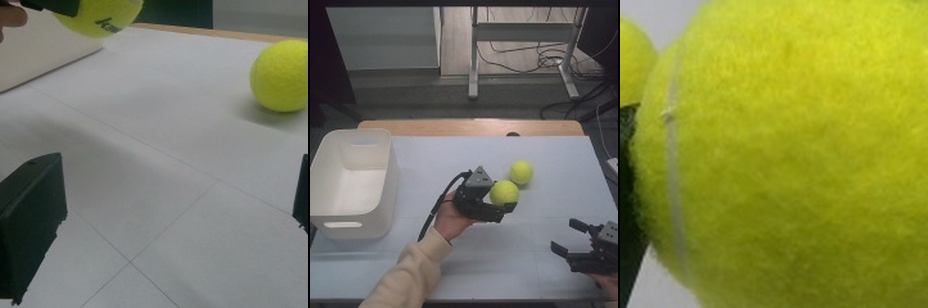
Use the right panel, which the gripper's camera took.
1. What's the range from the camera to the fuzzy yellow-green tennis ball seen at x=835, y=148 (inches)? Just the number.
2.8
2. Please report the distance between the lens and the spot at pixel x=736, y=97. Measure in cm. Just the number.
7.5
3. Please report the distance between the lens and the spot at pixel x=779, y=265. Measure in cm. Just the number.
7.7
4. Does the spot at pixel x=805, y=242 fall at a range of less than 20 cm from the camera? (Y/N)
Y
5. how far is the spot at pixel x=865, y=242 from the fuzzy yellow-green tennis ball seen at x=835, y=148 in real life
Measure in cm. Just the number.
1.5
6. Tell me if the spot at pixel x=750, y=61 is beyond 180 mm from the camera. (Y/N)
N
